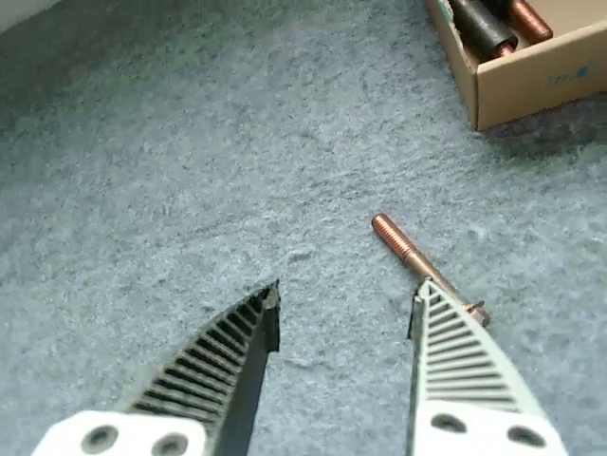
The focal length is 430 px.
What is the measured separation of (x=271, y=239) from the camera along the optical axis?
0.254 metres

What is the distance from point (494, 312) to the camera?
19.8 cm

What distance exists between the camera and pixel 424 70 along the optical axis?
25.1 cm

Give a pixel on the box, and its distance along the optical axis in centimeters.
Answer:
[531,85], 19.6 centimeters

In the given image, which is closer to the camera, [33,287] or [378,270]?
[378,270]

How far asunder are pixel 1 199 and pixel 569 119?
421 millimetres

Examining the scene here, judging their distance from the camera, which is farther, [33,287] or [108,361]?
[33,287]

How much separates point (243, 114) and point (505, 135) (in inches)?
6.49

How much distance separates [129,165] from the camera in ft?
1.052

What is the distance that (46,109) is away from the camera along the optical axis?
1.254ft

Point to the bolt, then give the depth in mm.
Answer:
(417, 261), 211 mm

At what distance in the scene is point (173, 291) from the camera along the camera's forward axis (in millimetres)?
271

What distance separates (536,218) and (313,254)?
113 millimetres

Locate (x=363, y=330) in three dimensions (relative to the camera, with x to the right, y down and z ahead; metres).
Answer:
(0.031, 0.052, 0.218)

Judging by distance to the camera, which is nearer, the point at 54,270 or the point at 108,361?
the point at 108,361

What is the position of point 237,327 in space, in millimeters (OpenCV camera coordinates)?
(-17, 26, 110)

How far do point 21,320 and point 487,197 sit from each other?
32.7 cm

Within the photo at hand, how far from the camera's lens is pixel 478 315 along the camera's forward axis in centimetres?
19.8

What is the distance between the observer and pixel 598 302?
184 mm
